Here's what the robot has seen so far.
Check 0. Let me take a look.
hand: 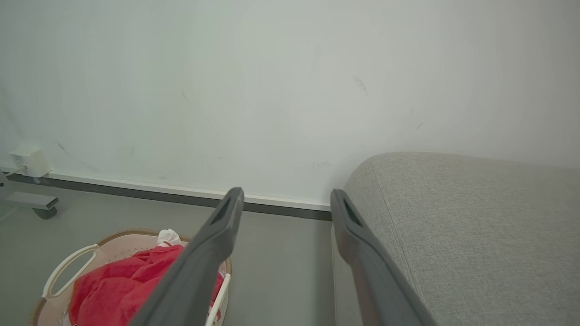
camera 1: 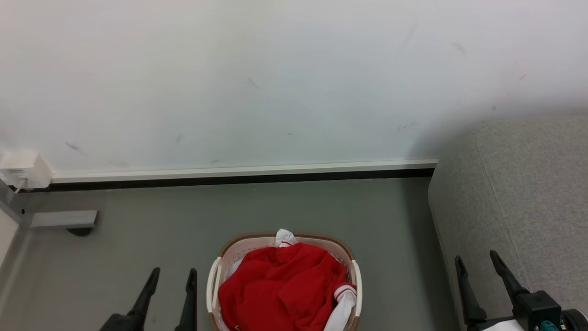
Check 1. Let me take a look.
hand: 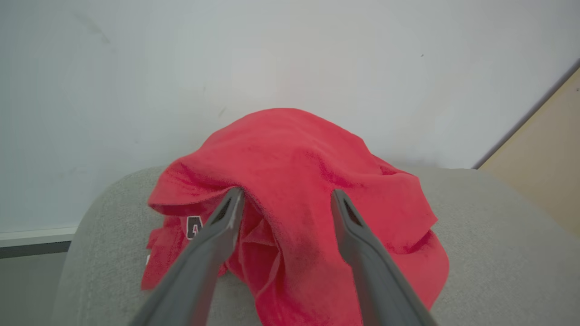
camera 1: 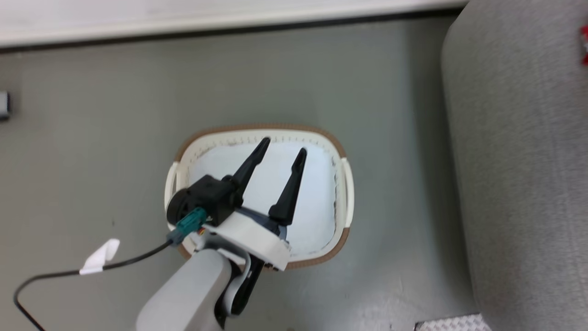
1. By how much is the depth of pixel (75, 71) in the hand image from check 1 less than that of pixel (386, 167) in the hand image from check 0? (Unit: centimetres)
13.7
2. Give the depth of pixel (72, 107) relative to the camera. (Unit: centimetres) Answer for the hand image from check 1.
27.7
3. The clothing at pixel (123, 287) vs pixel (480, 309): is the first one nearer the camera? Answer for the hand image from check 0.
no
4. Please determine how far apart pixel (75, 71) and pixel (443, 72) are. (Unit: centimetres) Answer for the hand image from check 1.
62.7
